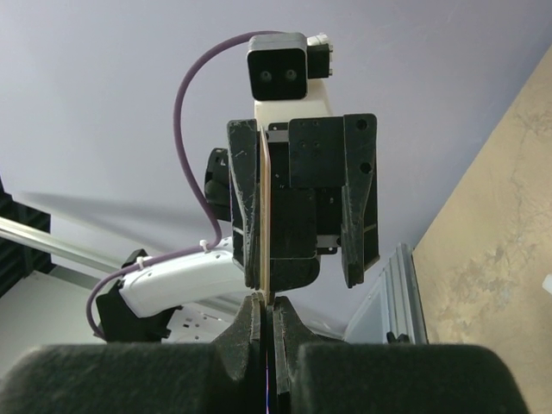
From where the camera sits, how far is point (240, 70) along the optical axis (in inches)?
22.94

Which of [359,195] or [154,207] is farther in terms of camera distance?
[154,207]

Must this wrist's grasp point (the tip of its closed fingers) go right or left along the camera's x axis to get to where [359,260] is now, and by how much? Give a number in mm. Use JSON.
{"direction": "right", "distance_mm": 46}

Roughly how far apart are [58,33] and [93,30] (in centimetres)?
7.2

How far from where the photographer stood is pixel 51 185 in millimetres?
879

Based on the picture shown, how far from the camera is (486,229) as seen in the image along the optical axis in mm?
469

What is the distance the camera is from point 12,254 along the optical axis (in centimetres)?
291.3

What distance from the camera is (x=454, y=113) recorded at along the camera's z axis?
1.804ft

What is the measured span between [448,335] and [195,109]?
51.5 centimetres

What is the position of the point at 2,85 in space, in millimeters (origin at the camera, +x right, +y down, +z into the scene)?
(-538, -238, 728)

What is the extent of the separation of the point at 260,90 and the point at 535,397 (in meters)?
0.344

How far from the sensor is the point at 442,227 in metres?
0.592

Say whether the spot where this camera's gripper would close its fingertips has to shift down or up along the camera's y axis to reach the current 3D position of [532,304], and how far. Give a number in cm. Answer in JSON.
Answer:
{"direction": "down", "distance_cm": 6.5}

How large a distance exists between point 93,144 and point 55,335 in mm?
2740

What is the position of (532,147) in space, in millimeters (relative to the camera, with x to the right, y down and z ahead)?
(298, -69, 432)

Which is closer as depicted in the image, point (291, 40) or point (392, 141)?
point (291, 40)

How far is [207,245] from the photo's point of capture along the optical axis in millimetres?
432

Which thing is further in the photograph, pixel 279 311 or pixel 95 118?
pixel 95 118

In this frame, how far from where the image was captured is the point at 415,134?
1.904 ft

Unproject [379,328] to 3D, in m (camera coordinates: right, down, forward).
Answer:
(0.190, 0.224, 0.688)

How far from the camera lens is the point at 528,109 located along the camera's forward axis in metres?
0.467

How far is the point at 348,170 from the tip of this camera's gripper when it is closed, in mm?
121

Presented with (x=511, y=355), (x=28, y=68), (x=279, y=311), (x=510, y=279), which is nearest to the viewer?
(x=279, y=311)

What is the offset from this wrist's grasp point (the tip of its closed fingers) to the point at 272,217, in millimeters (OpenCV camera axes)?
(0, -20, 125)

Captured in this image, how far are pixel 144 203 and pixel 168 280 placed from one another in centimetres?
44.9

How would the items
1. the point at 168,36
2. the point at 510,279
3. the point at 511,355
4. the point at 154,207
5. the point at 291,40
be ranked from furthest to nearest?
1. the point at 154,207
2. the point at 168,36
3. the point at 510,279
4. the point at 511,355
5. the point at 291,40

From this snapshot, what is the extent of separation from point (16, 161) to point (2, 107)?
0.139 meters
